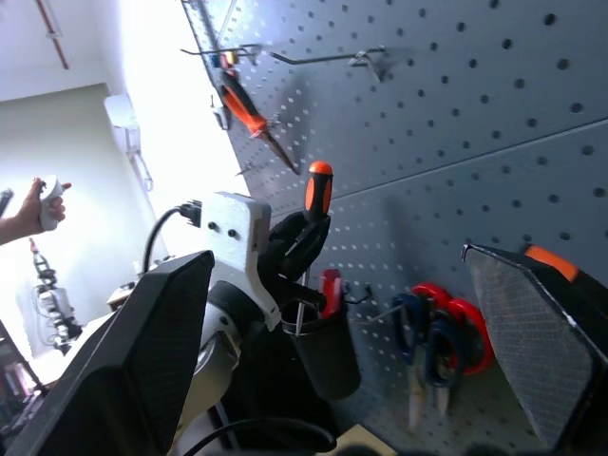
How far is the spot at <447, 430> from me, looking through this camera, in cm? ~40.9cm
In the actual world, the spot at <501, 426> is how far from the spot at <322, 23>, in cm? ~39.5cm
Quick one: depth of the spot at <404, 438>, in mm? ~509mm
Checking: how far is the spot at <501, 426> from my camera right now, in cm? ~33.1cm
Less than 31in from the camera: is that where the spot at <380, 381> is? yes
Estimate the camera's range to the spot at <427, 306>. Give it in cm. ~33.6cm
